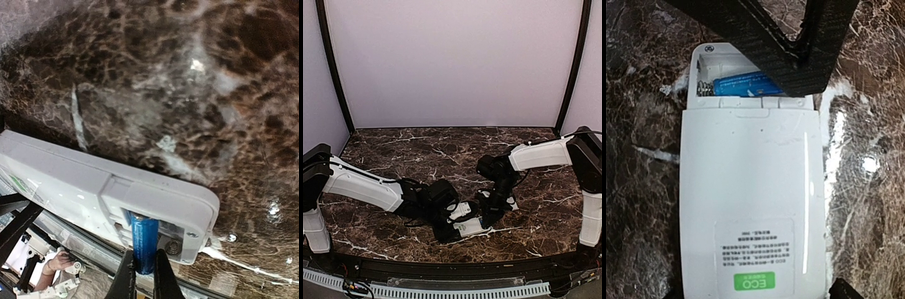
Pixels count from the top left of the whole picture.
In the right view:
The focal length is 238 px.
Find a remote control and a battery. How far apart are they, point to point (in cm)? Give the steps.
Remote control: at (748, 208), depth ≈ 8.4 cm
Battery: at (745, 85), depth ≈ 9.1 cm
Difference in the image plane ≈ 4.7 cm
Depth difference = 9.1 - 8.4 = 0.7 cm
Total distance = √(difference in the image plane² + depth difference²) = √(4.7² + 0.7²) = 4.8 cm
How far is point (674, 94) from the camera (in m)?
0.10
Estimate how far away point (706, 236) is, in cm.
8.2
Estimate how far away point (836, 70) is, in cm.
11.2
